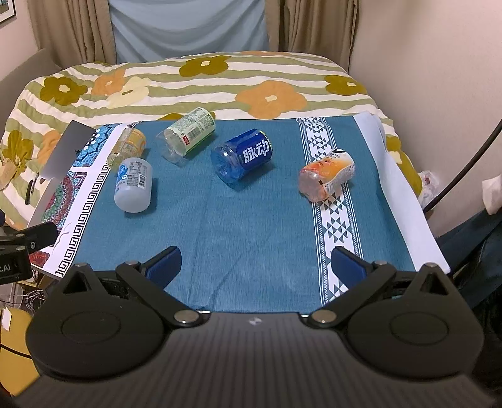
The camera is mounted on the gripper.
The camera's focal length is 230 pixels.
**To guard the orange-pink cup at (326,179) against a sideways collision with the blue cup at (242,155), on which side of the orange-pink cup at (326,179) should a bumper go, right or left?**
left

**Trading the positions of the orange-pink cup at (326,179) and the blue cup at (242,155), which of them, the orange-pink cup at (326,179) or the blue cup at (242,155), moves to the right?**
the blue cup

